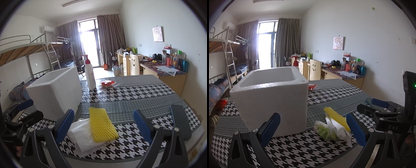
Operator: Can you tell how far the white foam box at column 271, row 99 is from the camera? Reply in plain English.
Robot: About 0.4 feet.
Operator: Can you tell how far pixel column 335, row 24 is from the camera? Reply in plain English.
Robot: About 4.3 feet.
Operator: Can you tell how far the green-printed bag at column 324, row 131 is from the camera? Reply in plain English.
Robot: About 0.7 feet.
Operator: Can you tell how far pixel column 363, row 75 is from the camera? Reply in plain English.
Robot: About 3.5 feet.
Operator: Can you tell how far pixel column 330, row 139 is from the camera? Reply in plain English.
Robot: About 0.6 feet.
